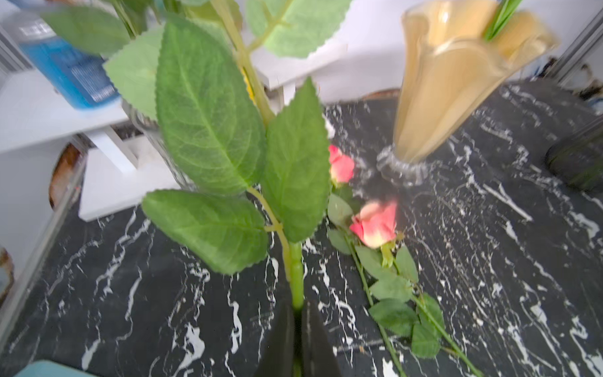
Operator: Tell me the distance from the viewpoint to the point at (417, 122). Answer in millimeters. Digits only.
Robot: 306
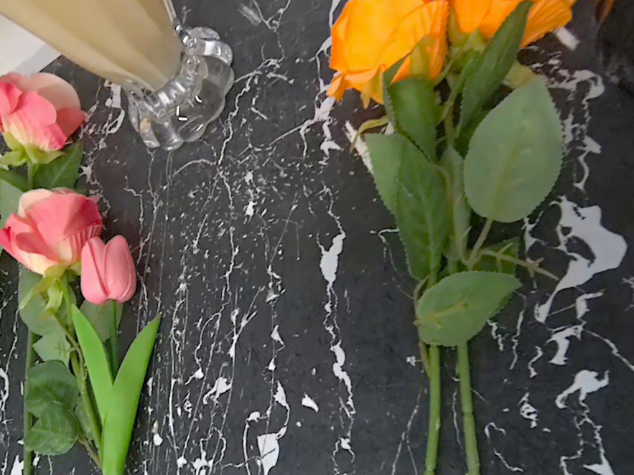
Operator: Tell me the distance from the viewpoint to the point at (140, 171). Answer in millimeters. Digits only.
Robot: 378
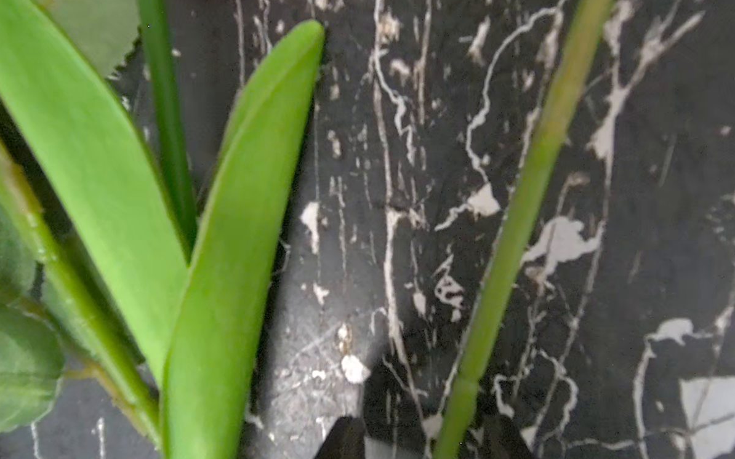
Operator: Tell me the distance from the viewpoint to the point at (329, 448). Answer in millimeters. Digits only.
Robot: 78
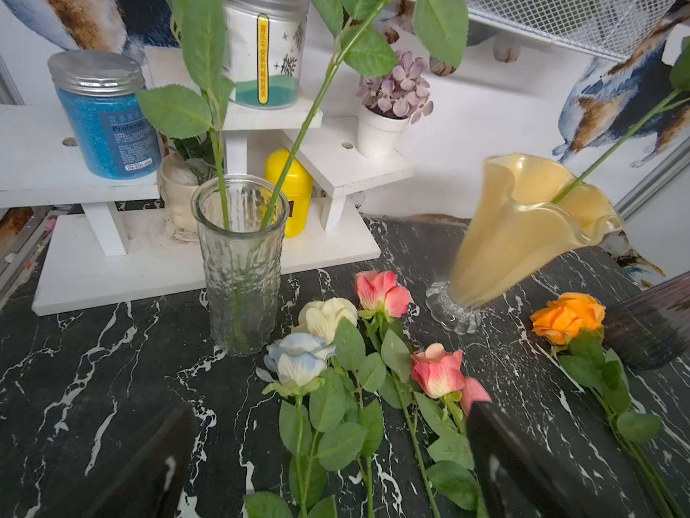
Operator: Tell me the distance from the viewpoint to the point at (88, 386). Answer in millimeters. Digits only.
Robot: 292
